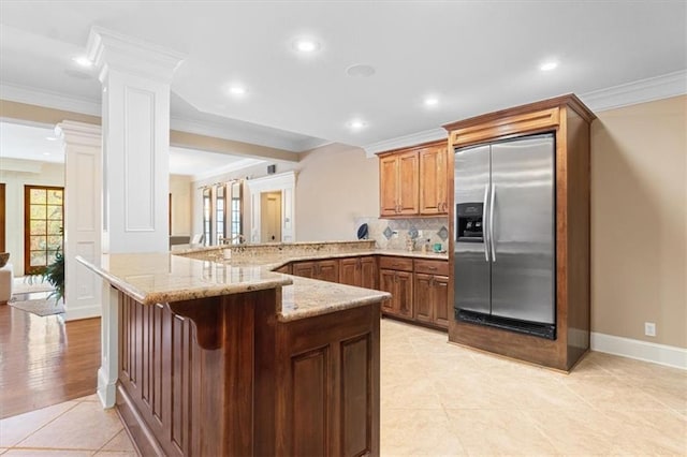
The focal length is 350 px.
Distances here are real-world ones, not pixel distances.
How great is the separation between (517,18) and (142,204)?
9.60ft

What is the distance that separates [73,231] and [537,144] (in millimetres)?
5650

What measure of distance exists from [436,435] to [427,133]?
3.86 m

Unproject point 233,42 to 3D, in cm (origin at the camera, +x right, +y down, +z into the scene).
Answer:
(-82, -138, 262)

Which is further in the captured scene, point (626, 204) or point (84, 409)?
point (626, 204)

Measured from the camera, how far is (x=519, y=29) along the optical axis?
2.43m

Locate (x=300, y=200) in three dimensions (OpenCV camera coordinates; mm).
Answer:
(-863, -565, 7020)

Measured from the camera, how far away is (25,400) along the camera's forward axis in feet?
8.38

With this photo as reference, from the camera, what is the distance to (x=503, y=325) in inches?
132

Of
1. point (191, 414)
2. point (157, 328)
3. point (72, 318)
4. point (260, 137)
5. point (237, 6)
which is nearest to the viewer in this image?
point (191, 414)

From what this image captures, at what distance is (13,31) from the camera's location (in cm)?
282

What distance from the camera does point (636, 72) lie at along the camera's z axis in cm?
308

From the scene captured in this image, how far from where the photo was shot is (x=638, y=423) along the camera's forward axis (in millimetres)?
2252

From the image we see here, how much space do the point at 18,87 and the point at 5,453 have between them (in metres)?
3.89

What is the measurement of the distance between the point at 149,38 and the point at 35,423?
269 cm

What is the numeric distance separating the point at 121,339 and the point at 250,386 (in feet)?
5.64

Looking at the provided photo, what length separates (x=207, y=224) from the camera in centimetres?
954

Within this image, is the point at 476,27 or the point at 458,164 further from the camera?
the point at 458,164

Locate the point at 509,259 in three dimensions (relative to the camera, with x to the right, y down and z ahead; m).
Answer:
(1.54, 0.28, 3.29)

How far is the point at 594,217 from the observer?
3.61 meters

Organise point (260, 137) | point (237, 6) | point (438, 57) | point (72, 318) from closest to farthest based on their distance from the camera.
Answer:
point (237, 6), point (438, 57), point (72, 318), point (260, 137)

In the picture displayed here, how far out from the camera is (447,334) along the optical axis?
13.6ft

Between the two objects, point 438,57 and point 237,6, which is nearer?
point 237,6
